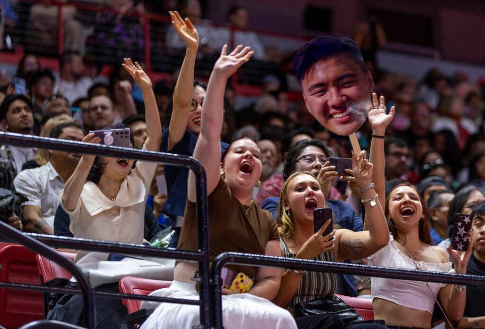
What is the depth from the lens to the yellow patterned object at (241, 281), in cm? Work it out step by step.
Edge pixels: (247, 275), (235, 292)
True size across the line of sight ≈ 8.6 cm
Apparent size = sqrt((247 - 235)^2 + (292 - 275)^2) = 21 px
Focal length ≈ 1560 px
Depth = focal length * true size / apparent size = 1560 * 8.6 / 21 = 638.9 cm
